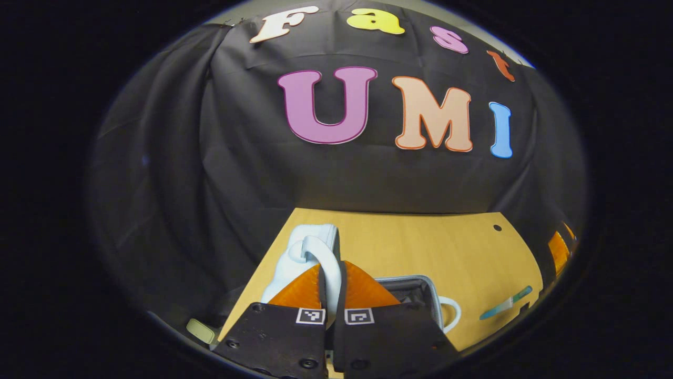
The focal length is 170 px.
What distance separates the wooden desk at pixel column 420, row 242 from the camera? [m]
0.526 meters

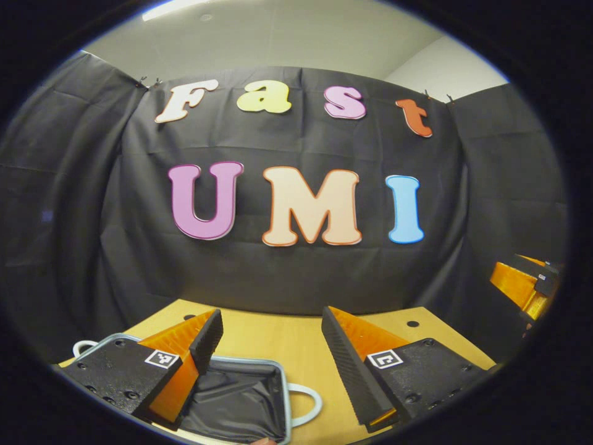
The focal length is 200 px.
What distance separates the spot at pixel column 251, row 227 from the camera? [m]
0.654 meters

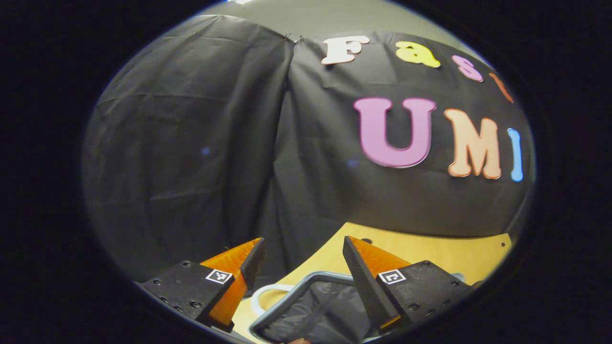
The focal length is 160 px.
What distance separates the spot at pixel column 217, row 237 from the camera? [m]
0.524 meters

